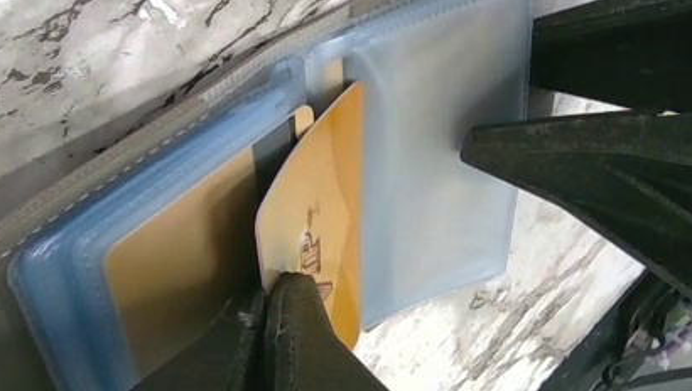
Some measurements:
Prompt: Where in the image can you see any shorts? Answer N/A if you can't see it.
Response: N/A

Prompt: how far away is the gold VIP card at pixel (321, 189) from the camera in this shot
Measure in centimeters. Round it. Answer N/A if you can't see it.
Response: 16 cm.

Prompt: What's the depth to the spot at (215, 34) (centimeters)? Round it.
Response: 14 cm.

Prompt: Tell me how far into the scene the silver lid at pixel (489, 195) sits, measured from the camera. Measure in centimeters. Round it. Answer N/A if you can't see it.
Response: N/A

